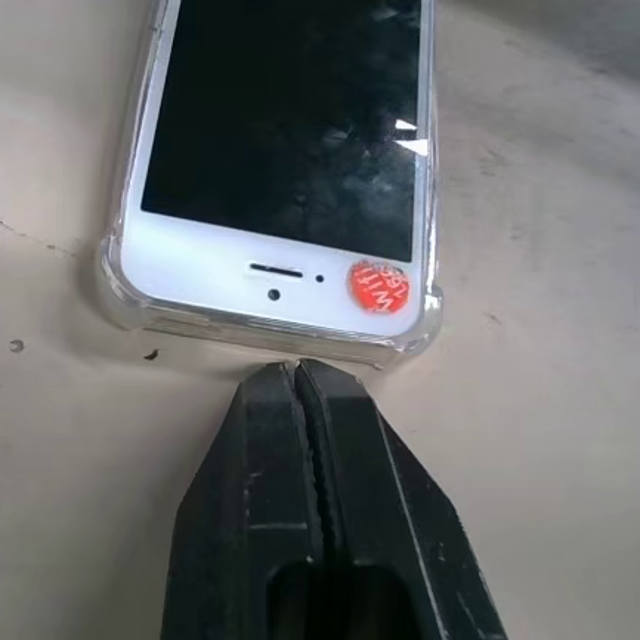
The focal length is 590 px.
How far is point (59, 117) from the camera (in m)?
0.108
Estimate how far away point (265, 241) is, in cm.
10.1
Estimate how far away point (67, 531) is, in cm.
9.0
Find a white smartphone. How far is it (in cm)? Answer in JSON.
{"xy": [278, 139], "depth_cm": 10.7}
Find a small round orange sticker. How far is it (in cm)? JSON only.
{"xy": [374, 286], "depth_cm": 10.4}
